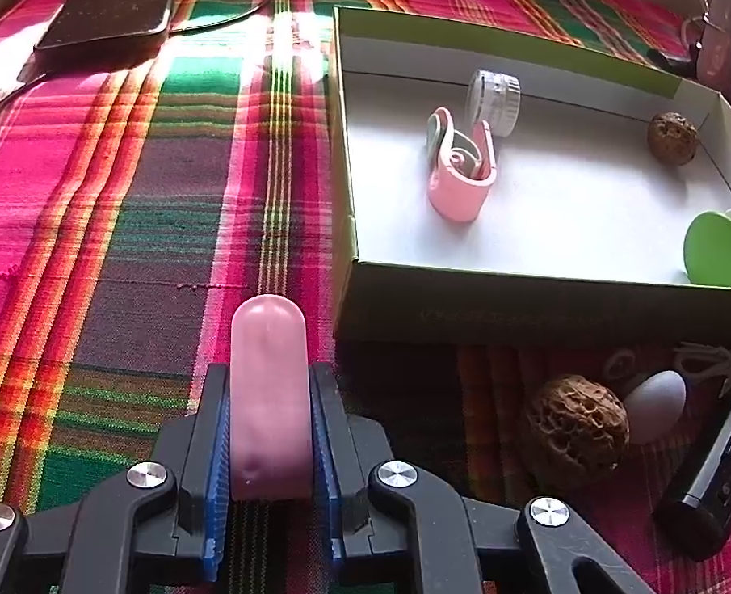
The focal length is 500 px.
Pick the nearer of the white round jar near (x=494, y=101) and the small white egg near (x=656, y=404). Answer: The small white egg.
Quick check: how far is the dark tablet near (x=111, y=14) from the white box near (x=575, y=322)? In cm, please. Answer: ~27.0 cm.
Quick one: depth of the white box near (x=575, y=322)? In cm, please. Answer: ~13.6 cm.
